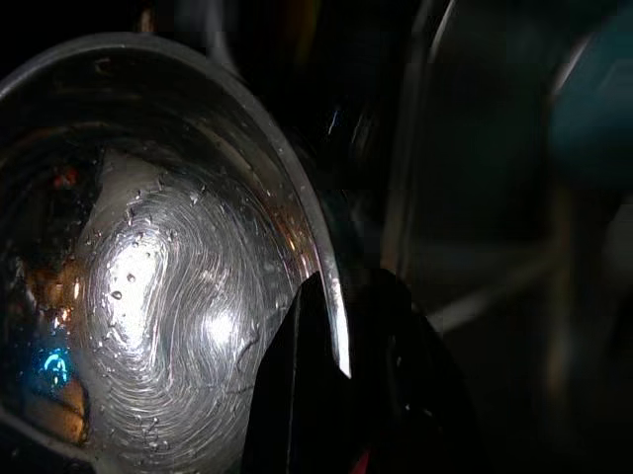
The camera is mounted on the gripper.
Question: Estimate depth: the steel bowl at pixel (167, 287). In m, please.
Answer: About 0.141 meters

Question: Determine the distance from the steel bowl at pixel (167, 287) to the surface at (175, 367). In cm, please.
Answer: About 2.8 centimeters

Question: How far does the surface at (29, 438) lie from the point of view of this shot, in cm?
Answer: About 14.8 centimeters

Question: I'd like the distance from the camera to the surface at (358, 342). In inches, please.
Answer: About 3.1 inches

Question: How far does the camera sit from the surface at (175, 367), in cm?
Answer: About 13.8 centimeters

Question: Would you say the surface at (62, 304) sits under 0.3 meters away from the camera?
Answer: Yes

